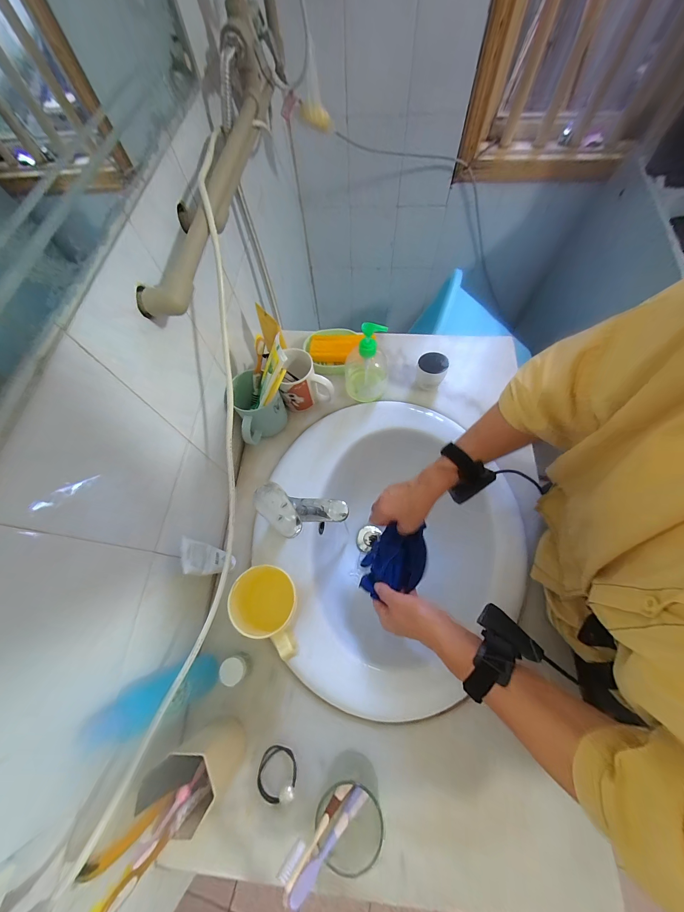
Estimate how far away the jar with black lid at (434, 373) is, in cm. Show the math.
Opposite edges: (432, 352), (432, 390)
True size ≈ 7.7 cm
Size in the image = 390 − 352 = 38 px
Focal length ≈ 310 px
Distance = focal length × true size ÷ size in the image = 310 × 7.7 ÷ 38 = 62.8 cm
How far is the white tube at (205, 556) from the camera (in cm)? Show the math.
Opposite edges: (180, 554), (226, 554)
True size ≈ 6.8 cm
Size in the image = 226 − 180 = 46 px
Distance = focal length × true size ÷ size in the image = 310 × 6.8 ÷ 46 = 45.8 cm
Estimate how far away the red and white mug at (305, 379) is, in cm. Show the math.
Opposite edges: (299, 348), (299, 411)
True size ≈ 12.4 cm
Size in the image = 411 − 348 = 63 px
Distance = focal length × true size ÷ size in the image = 310 × 12.4 ÷ 63 = 61.0 cm
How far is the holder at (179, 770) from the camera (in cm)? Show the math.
Opposite edges: (246, 737), (176, 835)
True size ≈ 14.4 cm
Size in the image = √((246 − 176)² + (835 − 737)²) = 120 px
Distance = focal length × true size ÷ size in the image = 310 × 14.4 ÷ 120 = 37.2 cm
